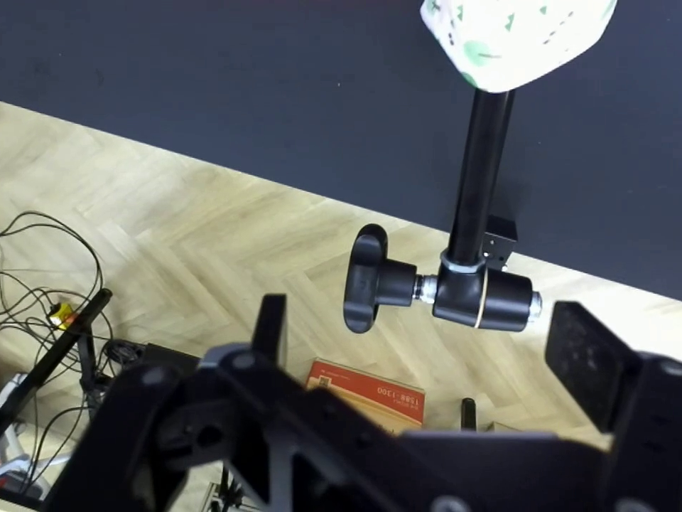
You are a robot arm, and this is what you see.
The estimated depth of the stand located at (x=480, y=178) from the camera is 0.29 meters.
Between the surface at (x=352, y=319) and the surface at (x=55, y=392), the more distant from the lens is the surface at (x=55, y=392).
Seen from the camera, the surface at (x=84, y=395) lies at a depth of 2.12 meters.
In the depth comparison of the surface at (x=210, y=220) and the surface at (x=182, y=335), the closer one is the surface at (x=210, y=220).
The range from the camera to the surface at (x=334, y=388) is 1.85 meters.
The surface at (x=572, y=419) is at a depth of 1.86 meters.
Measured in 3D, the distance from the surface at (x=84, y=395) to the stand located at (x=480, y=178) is 2.24 meters.
